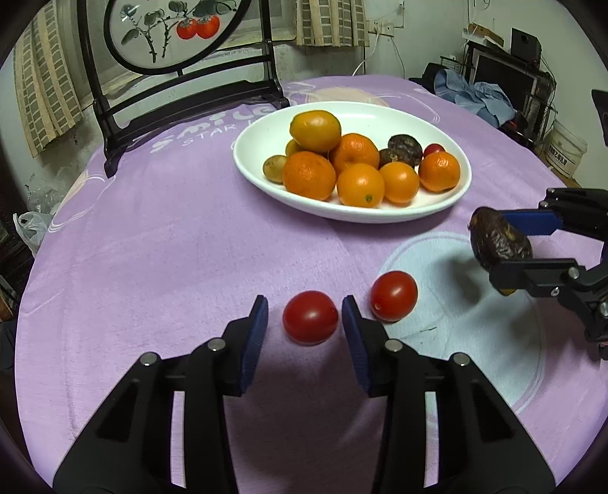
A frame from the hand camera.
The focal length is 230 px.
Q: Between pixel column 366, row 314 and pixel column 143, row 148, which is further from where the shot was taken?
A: pixel column 143, row 148
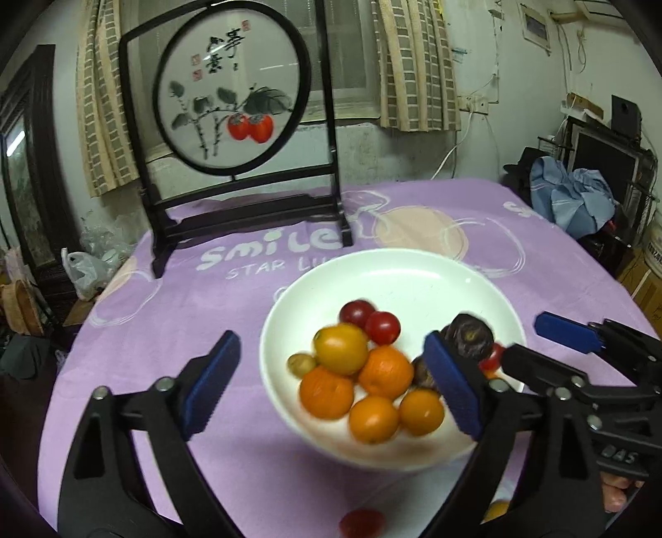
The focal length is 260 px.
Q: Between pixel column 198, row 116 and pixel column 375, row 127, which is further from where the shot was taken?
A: pixel column 375, row 127
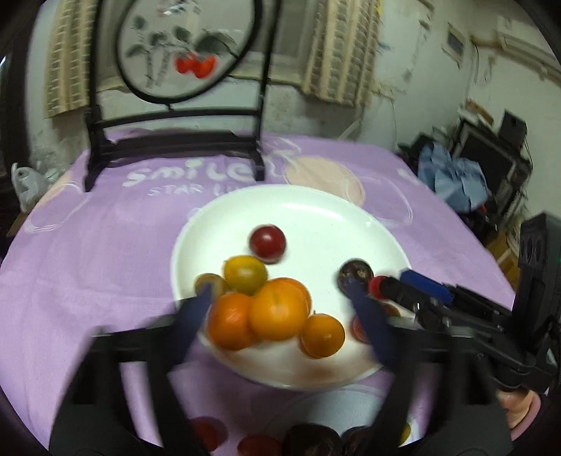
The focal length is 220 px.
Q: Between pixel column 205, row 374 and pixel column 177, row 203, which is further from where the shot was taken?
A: pixel column 177, row 203
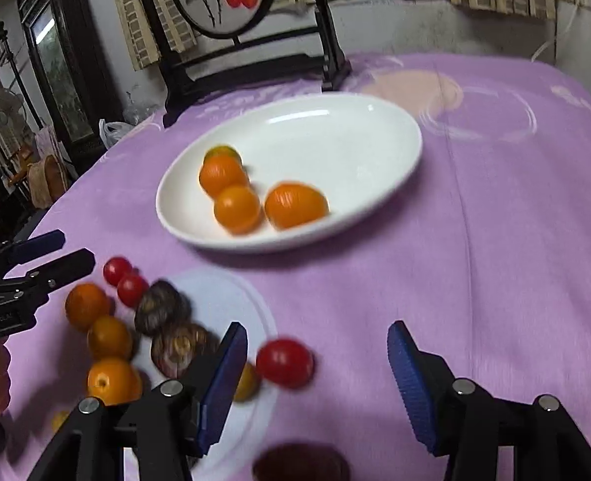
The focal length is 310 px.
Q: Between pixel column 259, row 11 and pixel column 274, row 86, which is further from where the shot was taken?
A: pixel column 274, row 86
